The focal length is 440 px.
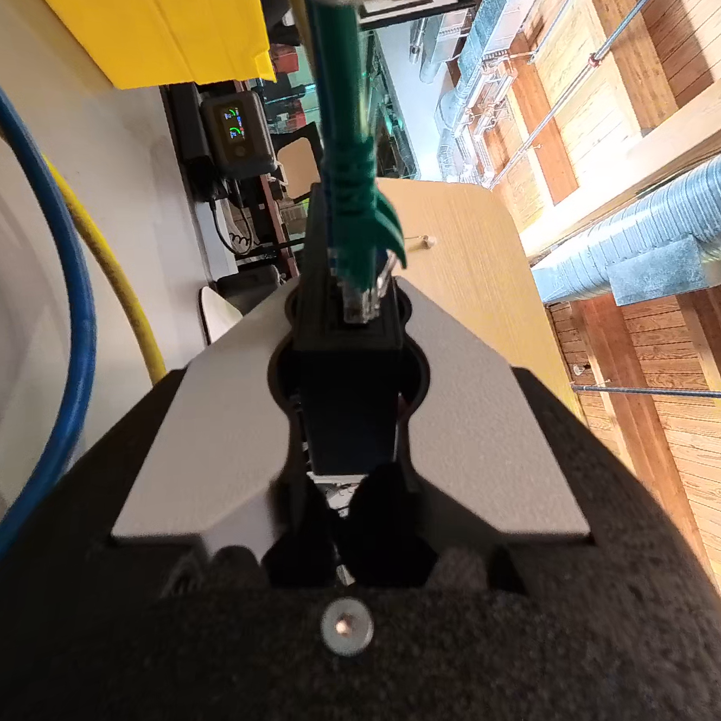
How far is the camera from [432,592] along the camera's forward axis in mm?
56

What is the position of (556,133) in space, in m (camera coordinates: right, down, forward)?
(1.901, -2.237, 4.129)

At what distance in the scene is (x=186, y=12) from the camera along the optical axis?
21.4cm

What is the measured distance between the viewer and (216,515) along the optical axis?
67 mm

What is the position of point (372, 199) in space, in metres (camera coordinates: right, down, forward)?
(0.002, -0.030, 0.077)

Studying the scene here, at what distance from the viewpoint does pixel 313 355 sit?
94mm

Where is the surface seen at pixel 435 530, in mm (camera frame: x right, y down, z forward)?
(12, 27, 73)

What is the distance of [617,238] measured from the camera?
103.41 inches

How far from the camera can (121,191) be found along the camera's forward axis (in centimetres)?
23.9

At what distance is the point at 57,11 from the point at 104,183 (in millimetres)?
87

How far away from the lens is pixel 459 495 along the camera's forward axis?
0.231ft

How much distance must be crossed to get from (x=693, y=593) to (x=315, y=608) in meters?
0.048

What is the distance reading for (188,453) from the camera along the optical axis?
0.077 meters

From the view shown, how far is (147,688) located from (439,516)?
0.140ft

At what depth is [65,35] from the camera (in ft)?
0.696
